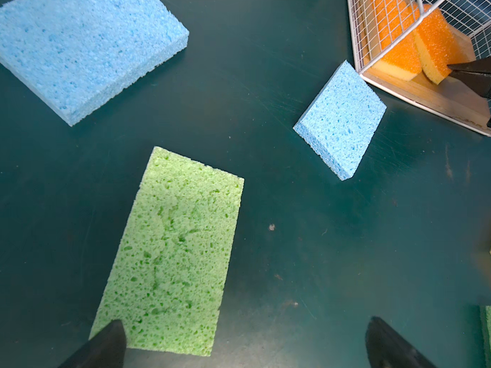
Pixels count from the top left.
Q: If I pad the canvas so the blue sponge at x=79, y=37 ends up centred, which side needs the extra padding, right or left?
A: left
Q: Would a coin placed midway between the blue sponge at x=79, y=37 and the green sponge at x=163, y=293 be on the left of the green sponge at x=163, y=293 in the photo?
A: yes
